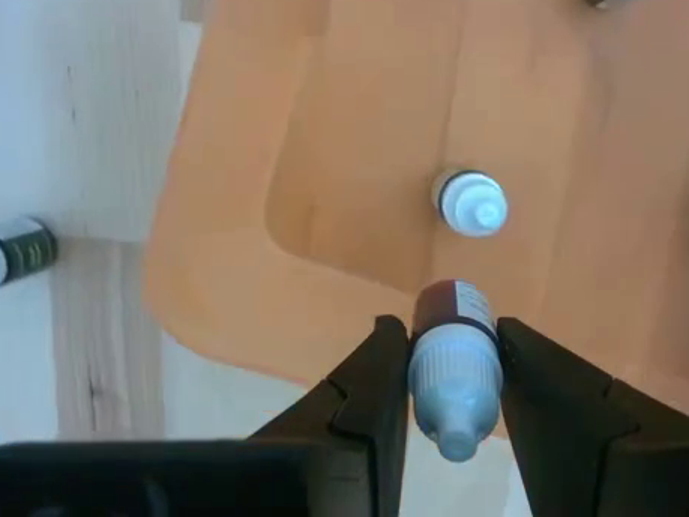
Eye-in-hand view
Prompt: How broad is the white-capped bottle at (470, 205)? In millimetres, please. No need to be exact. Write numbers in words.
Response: nineteen millimetres

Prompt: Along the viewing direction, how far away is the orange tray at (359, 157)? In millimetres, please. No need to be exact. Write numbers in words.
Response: one hundred sixty-four millimetres

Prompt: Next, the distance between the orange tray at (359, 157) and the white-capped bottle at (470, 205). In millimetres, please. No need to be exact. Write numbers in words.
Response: fifty-one millimetres

